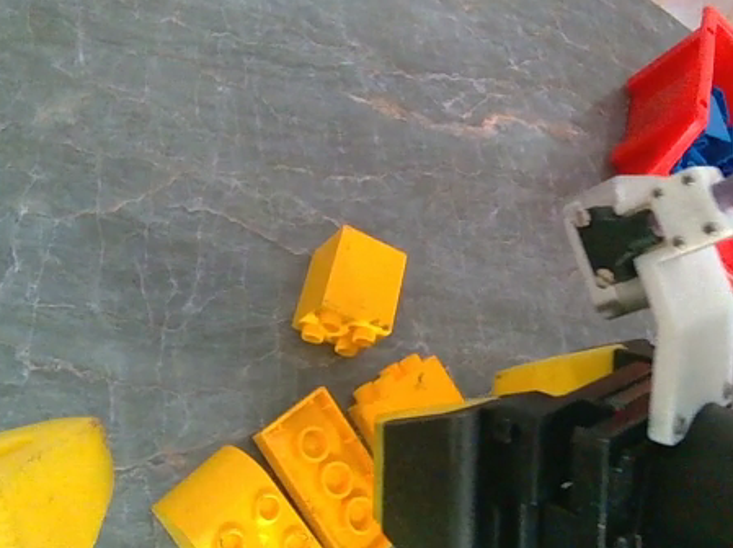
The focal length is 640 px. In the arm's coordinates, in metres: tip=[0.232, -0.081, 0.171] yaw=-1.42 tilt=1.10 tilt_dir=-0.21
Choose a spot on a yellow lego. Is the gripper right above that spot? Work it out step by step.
Yellow lego: pixel (351, 286)
Going straight down, the gripper lands at: (147, 525)
Offset right in the image ≈ 0.055 m
Offset up in the image ≈ 0.089 m
Image right, in the arm's axes = (cos(yaw), sin(yaw)) = (cos(-1.42), sin(-1.42)) = (0.150, -0.989)
Image up, in the arm's axes = (-sin(yaw), cos(yaw)) = (0.989, 0.150)
Move = offset right * image right + offset up * image up = 0.055 * (0.150, -0.989) + 0.089 * (0.989, 0.150) = (0.096, -0.041) m
Goal = tip + move = (0.232, -0.081) + (0.096, -0.041) = (0.328, -0.122) m
Length of the move = sqrt(0.096^2 + (-0.041)^2) = 0.104 m
Lined up (within 0.02 m)? 0.104 >= 0.02, so no
